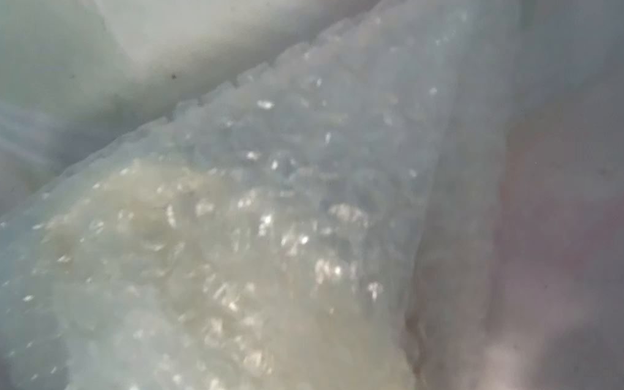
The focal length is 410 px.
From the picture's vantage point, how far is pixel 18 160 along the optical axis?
0.595 ft

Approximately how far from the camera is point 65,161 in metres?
0.168

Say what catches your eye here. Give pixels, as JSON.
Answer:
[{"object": "pale cream dinner plate", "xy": [154, 255]}]

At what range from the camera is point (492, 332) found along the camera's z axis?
10.4 cm

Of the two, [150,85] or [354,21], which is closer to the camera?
[354,21]

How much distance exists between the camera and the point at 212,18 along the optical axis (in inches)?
5.16

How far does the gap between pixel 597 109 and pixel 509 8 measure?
3.0cm

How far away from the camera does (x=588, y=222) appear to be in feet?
0.303

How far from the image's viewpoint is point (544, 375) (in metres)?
0.099

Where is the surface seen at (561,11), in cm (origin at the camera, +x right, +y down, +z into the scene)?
(5.6, -3.8, 9.1)

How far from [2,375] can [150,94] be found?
0.163 meters

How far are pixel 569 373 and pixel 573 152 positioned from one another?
0.171 feet

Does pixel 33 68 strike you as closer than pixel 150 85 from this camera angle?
No

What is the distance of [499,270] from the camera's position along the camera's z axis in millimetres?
102

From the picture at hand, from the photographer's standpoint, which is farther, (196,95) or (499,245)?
(196,95)

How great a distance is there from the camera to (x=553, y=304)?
9.7 cm

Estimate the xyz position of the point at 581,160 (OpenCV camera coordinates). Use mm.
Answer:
(63, -8, 92)

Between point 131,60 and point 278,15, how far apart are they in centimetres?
5.8
